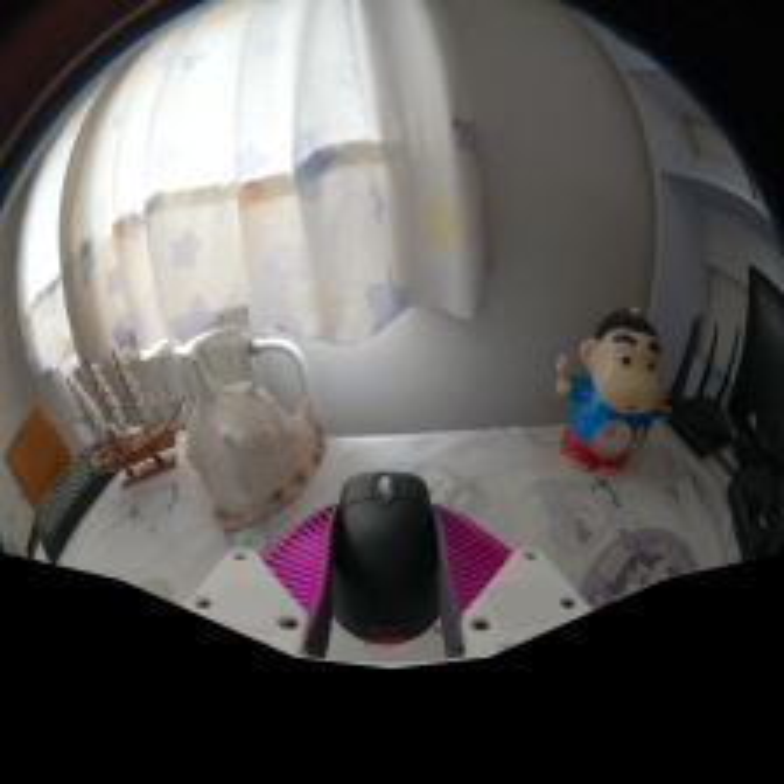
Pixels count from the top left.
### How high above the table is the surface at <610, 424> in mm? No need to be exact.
approx. 89 millimetres

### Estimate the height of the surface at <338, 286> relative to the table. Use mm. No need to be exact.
approx. 207 millimetres

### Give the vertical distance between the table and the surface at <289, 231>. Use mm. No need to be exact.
approx. 304 millimetres

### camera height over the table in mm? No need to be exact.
approx. 312 millimetres

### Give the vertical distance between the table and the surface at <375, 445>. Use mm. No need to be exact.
approx. 0 millimetres

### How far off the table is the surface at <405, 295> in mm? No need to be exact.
approx. 154 millimetres

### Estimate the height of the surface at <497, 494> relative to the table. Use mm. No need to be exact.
approx. 0 millimetres

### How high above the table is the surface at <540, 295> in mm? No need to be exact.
approx. 156 millimetres

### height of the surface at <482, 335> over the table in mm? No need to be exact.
approx. 62 millimetres

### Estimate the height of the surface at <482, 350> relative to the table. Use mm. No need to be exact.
approx. 26 millimetres

